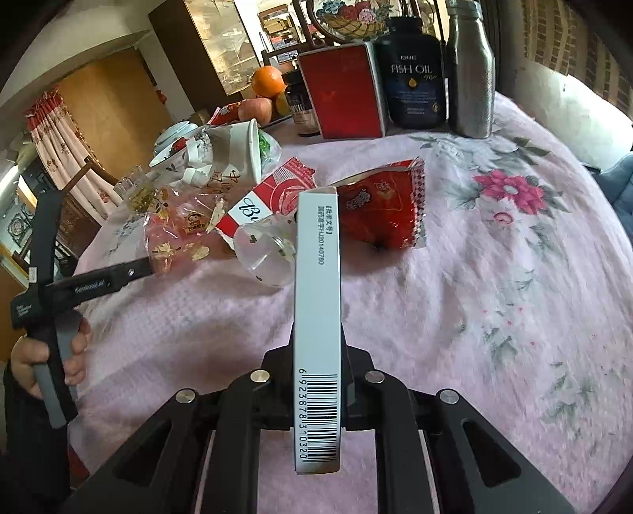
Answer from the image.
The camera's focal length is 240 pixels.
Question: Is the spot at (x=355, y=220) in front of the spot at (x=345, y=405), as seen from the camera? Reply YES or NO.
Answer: NO

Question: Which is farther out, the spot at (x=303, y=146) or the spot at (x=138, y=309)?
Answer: spot at (x=303, y=146)

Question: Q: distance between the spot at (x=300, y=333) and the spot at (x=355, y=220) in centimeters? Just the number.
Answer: 12

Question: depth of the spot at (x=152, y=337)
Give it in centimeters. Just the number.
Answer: 19

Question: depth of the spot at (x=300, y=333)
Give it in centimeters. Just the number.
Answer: 7

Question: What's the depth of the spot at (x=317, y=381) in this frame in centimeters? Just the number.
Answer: 7

